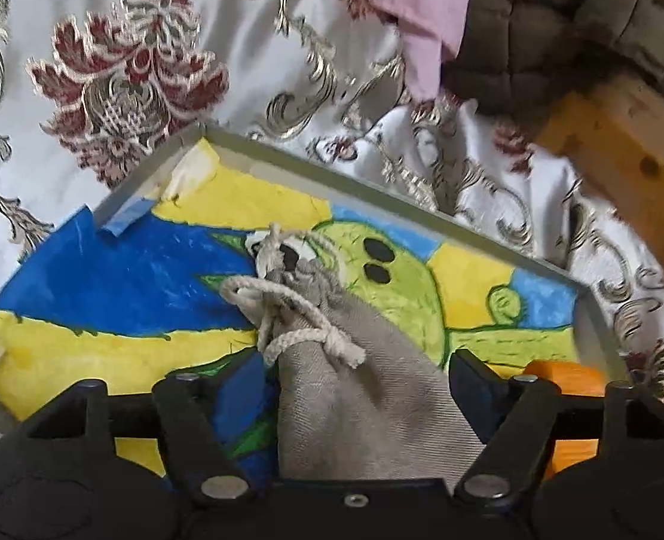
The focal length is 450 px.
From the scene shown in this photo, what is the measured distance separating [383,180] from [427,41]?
251 millimetres

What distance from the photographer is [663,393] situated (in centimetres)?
23.5

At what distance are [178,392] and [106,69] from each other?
295 mm

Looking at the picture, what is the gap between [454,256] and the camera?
33.2cm

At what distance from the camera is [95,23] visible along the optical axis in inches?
10.60

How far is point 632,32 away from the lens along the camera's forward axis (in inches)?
14.71

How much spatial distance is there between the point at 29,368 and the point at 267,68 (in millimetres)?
301

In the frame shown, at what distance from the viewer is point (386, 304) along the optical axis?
0.283 meters

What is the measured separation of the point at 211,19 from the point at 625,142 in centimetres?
47.7

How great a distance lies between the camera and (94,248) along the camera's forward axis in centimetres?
19.9

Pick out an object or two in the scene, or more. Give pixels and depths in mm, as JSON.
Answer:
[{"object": "grey drawstring pouch", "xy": [351, 389], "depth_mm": 200}, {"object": "floral satin bedspread", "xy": [52, 78], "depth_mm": 257}, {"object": "painted tray", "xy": [351, 188], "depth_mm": 323}]

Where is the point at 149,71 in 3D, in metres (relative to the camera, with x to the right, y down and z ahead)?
(-0.145, -0.153, 0.305)

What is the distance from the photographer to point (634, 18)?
371 mm

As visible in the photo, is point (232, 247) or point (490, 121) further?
point (490, 121)

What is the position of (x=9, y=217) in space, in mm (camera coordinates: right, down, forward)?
(-187, -28, 209)

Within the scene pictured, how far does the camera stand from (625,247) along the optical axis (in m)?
0.365

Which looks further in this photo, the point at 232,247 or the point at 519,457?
the point at 232,247

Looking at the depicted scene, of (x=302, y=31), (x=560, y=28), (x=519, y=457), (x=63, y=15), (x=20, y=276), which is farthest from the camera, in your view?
(x=560, y=28)
